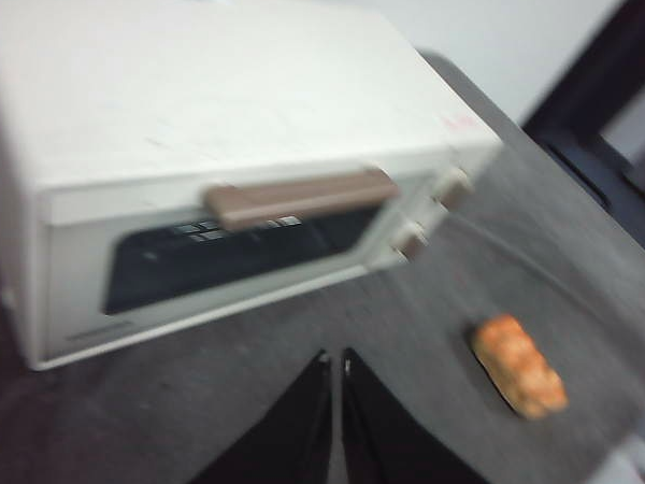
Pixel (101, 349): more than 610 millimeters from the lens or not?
No.
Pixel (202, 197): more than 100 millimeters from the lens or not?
Yes.
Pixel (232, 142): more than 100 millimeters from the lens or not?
Yes.
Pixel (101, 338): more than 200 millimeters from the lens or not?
Yes.
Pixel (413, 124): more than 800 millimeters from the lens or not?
No.
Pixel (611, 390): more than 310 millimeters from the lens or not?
Yes.
